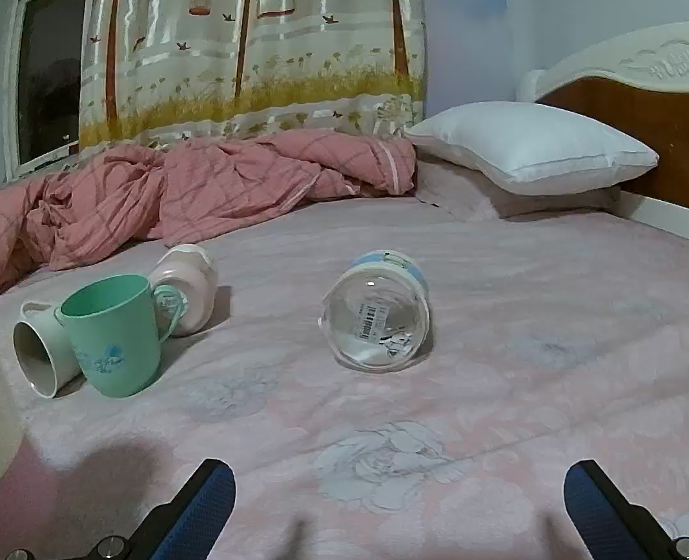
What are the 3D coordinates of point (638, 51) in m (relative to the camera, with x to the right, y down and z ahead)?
(0.688, -0.628, 0.674)

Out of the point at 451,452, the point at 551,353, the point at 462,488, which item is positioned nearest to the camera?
the point at 462,488

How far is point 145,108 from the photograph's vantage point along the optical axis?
1085 mm

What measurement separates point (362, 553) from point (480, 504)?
0.183 ft

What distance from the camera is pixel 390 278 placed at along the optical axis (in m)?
0.281

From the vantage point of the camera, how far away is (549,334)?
0.967 feet

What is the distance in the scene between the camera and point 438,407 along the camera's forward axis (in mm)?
221

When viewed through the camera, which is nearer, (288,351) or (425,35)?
(288,351)

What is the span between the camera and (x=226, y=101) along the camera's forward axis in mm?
1156

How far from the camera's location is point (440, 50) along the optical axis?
118.0 centimetres

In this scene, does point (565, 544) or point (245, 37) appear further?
point (245, 37)

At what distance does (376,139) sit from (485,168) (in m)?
0.466

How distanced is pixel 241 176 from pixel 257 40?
1.661 ft

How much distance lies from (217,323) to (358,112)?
3.164 ft

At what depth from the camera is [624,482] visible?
132 millimetres

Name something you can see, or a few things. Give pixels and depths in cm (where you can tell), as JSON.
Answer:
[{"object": "white pillow", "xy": [529, 148], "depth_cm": 64.5}, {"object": "grey mug", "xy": [42, 355]}, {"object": "pink-and-white cup", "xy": [186, 285], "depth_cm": 37.5}, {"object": "clear glass cup", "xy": [377, 320]}, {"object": "crumpled pink quilt", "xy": [174, 194], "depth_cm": 95.5}, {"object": "green cup", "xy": [113, 336], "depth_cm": 27.7}]

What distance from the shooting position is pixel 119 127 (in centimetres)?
111.7

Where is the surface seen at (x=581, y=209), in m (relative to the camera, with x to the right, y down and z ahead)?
(0.536, -0.184, 0.794)
